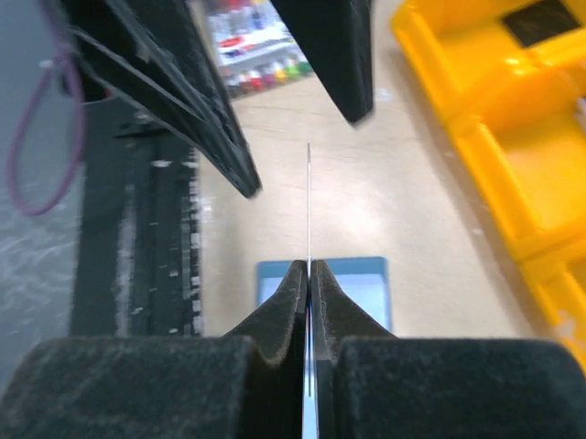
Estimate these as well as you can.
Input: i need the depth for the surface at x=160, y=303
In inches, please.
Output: 13.0
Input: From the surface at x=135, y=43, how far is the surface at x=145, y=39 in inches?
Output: 1.1
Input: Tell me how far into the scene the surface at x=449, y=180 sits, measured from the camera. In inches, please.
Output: 12.9
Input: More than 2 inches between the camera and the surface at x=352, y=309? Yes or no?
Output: yes
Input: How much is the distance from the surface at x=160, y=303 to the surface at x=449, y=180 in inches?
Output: 10.2
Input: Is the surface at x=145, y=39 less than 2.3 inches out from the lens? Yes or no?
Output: no
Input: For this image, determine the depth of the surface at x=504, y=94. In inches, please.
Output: 10.8
